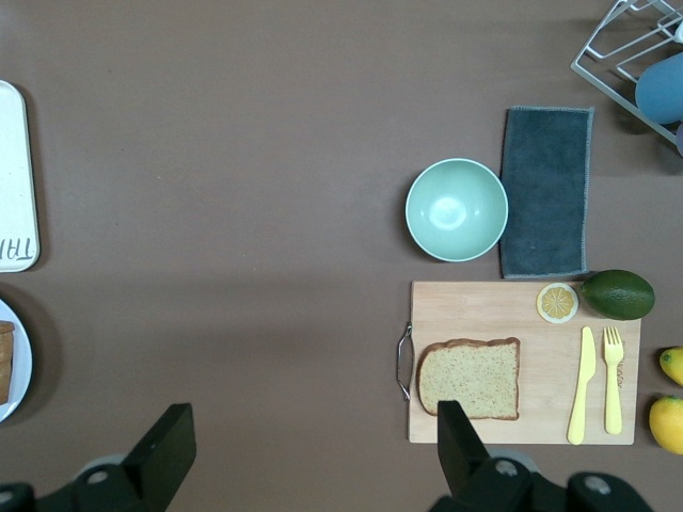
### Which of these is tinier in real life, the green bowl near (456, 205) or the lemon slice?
The lemon slice

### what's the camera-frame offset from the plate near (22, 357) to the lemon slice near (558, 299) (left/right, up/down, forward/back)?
Right by 749 mm, up by 80 mm, forward by 13 mm

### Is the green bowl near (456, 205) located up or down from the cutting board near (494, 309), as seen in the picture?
Up

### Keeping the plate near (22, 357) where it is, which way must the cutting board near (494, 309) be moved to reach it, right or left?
Left

